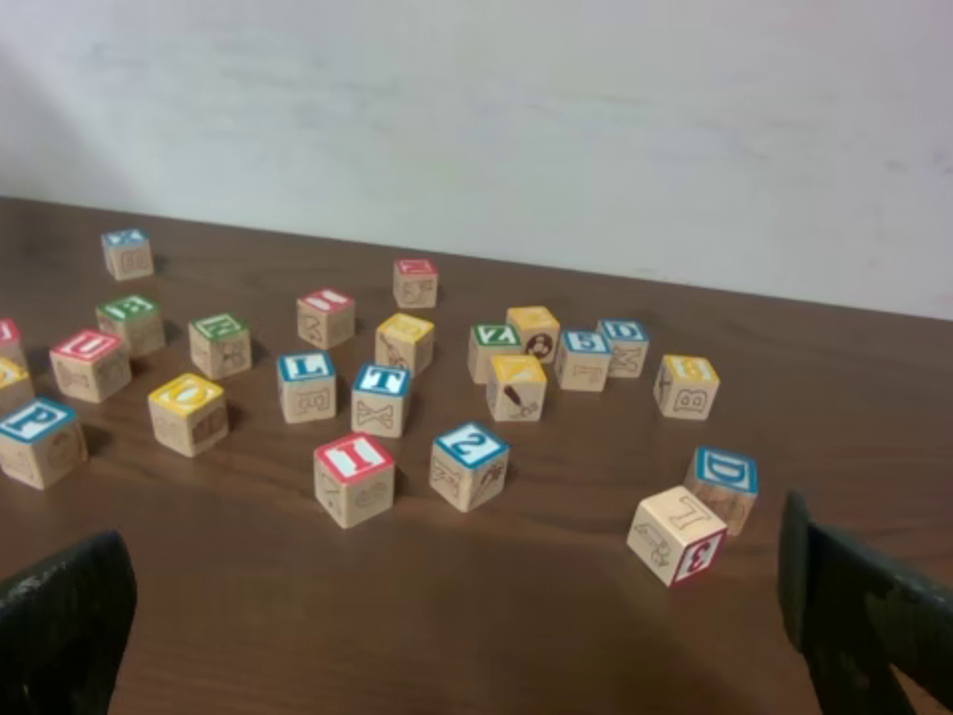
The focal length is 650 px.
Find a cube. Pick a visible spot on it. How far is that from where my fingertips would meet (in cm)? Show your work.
Where the fingertips would meet: pixel (449, 591), depth ~ 9.5 cm
Cube: pixel (680, 529), depth ~ 29.7 cm
Ahead = object depth - fingertip depth = 29.7 - 9.5 = 20.2 cm
Right of the fingertips ~ 10.6 cm
Down from the fingertips ~ 4.6 cm
Total distance = sqrt(ahead**2 + right**2 + down**2) = sqrt(20.2**2 + 10.6**2 + 4.6**2) = 23.3 cm
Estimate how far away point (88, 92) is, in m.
0.594
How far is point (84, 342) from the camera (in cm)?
38.3
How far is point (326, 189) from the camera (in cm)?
61.1
